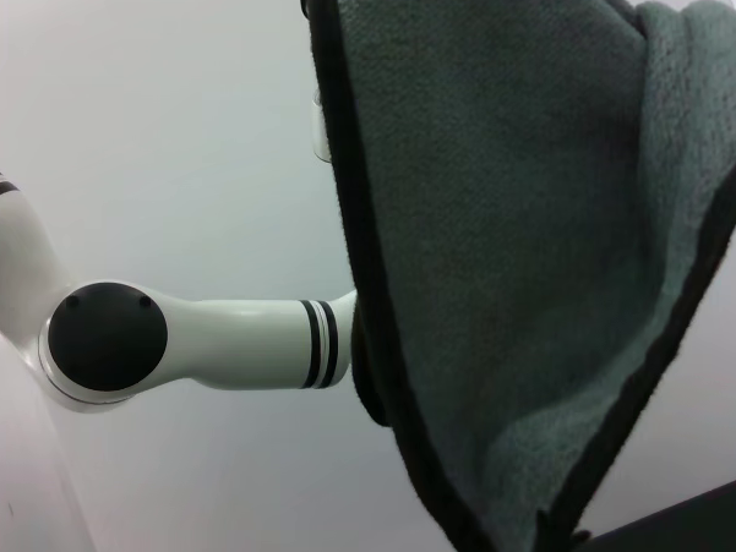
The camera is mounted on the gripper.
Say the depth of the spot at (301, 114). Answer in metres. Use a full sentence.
The distance from the camera to the spot at (301, 114) is 0.723 m.
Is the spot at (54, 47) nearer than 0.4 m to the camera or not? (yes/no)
No
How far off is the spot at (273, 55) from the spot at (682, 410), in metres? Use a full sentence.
A straight line from the spot at (682, 410) to the spot at (273, 55) would be 0.527 m long.
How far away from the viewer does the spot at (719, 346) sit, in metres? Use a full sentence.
Looking through the camera, the spot at (719, 346) is about 0.735 m away.
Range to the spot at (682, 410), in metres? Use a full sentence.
The picture puts the spot at (682, 410) at a depth of 0.728 m.
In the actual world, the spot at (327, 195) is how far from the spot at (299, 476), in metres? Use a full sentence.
In the real scene, the spot at (327, 195) and the spot at (299, 476) are separated by 0.267 m, point to point.
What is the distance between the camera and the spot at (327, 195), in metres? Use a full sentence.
The z-distance from the camera to the spot at (327, 195) is 0.719 m.
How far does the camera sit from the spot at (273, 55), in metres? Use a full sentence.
From where the picture was taken, the spot at (273, 55) is about 0.726 m away.
